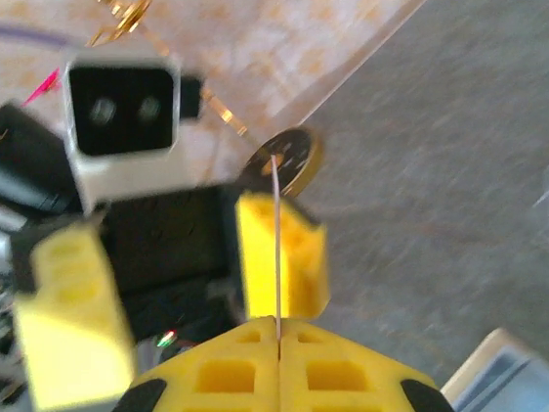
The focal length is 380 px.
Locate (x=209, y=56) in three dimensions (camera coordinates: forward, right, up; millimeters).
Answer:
(635, -109, 251)

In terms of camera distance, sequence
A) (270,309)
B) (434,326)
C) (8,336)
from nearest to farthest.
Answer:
(270,309), (434,326), (8,336)

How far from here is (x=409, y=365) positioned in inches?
11.73

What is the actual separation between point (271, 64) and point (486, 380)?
22.84 inches

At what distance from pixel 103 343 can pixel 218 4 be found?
619 mm

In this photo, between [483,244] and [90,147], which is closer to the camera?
[90,147]

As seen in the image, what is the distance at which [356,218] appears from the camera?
0.428 meters

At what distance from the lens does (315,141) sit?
1.787 ft

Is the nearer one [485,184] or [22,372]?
[485,184]

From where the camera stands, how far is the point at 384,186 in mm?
430

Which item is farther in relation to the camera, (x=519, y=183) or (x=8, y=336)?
(x=8, y=336)

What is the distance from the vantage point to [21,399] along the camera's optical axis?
70.4 centimetres

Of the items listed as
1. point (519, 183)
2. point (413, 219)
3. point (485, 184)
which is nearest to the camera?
point (519, 183)

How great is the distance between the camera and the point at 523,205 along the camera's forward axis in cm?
31.1

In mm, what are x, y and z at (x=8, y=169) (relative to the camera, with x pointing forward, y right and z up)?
(207, -144, 20)

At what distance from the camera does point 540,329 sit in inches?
10.02

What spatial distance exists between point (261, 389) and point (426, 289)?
0.297 meters

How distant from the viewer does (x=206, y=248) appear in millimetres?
190

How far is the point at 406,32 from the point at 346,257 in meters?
0.408

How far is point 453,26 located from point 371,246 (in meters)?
0.358

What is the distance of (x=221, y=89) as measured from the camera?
0.667 meters

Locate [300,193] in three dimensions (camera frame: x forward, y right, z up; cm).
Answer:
(52.8, 3.6, 1.8)

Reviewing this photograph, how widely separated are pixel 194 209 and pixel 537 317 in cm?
24.4
